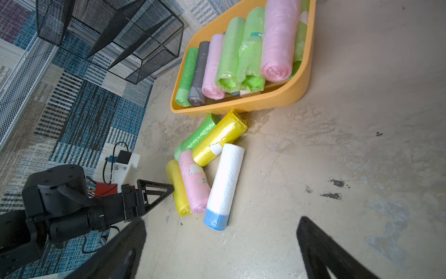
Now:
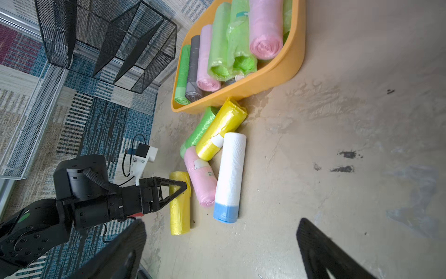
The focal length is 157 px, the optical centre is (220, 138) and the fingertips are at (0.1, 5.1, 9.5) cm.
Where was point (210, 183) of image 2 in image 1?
[204, 190]
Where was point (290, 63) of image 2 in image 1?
[296, 90]
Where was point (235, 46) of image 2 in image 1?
[247, 65]
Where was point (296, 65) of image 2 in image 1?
[300, 93]
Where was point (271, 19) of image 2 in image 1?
[284, 48]
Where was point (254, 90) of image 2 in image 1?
[257, 107]
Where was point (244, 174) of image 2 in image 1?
[238, 185]
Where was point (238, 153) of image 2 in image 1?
[236, 165]
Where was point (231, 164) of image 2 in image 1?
[227, 175]
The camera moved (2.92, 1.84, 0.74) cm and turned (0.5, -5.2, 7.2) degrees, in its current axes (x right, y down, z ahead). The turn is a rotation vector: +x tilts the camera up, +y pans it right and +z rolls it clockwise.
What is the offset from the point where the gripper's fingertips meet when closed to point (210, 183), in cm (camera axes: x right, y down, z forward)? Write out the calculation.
In image 1: (204, 190)
Lens distortion: small
Corrected for the turn = (204, 190) rotated by (-0.5, 5.2, -7.2) degrees = (225, 192)
Disparity in x = 225 - 210 = 15 px
Pixels from centre = 225 - 220 = 5 px
Depth = (focal length · move right - pixels from centre · move ahead) / disparity = (157 · 2.92 - 5 · 0.74) / 15 = (458.44 - 3.7) / 15 = 454.74 / 15 = 30.3 cm
Right of the camera ≈ -1.8 cm
Down from the camera ≈ 8.0 cm
Offset = (right, down, depth) - fingertips = (-1.8, 8.0, 30.3) - (0.1, 5.1, 9.5) = (-1.9, 2.9, 20.8) cm
Would the fingertips close on that exact spot? no
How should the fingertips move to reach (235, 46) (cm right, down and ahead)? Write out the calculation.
In image 1: (247, 65)
Lens distortion: small
Corrected for the turn = (247, 65) rotated by (-0.5, 5.2, -7.2) degrees = (252, 62)
Disparity in x = 252 - 235 = 17 px
Pixels from centre = 252 - 220 = 32 px
Depth = (focal length · move right - pixels from centre · move ahead) / disparity = (157 · 2.92 - 32 · 0.74) / 17 = (458.44 - 23.68) / 17 = 434.76 / 17 = 25.6 cm
Right of the camera ≈ 2.6 cm
Down from the camera ≈ -14.0 cm
Offset = (right, down, depth) - fingertips = (2.6, -14.0, 25.6) - (0.1, 5.1, 9.5) = (2.5, -19.1, 16.1) cm
Would the fingertips close on that exact spot? no
